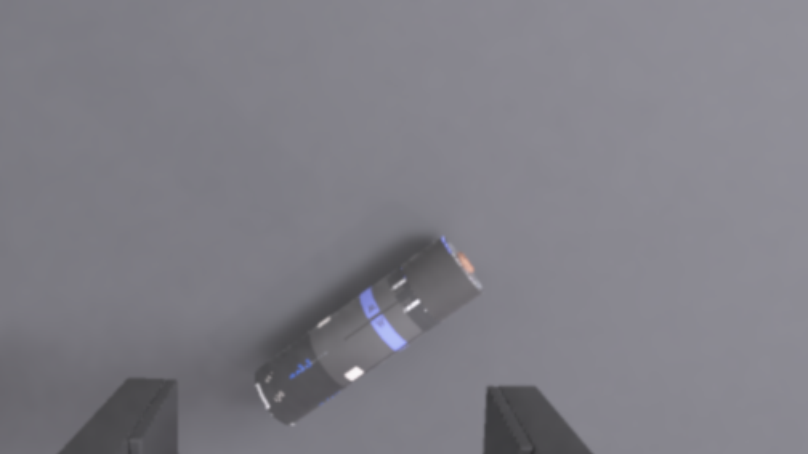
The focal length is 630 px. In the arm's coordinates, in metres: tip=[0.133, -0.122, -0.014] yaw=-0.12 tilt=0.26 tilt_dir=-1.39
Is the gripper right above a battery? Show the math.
Battery: pixel (367, 331)
Going straight down, the gripper lands at: (322, 329)
Gap right in the image ~ 0.012 m
Gap up in the image ~ 0.003 m
Image right, in the arm's axes = (cos(yaw), sin(yaw)) = (cos(-0.12), sin(-0.12)) = (0.993, -0.120)
Image up, in the arm's axes = (-sin(yaw), cos(yaw)) = (0.120, 0.993)
Move = gap right * image right + gap up * image up = 0.012 * (0.993, -0.120) + 0.003 * (0.120, 0.993) = (0.012, 0.002) m
Target = tip + move = (0.133, -0.122) + (0.012, 0.002) = (0.145, -0.120) m
Distance to move = sqrt(0.012**2 + 0.002**2) = 0.012 m
Lined up (within 0.02 m)? 0.012 < 0.02, so yes
